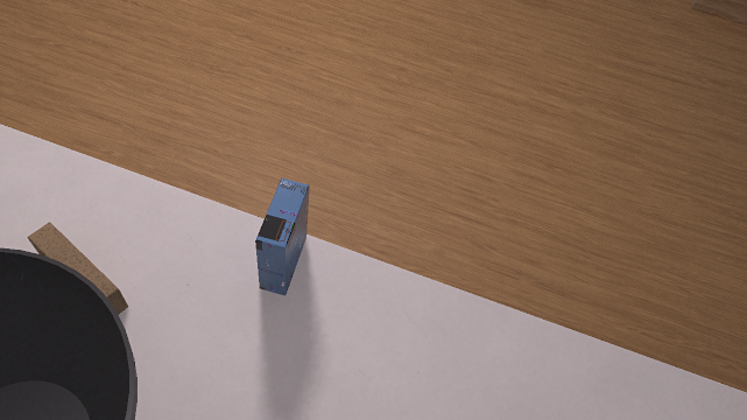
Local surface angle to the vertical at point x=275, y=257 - 0 deg
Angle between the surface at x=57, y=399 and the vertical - 90 deg
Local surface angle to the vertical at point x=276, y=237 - 90 deg
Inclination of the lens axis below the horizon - 54 deg
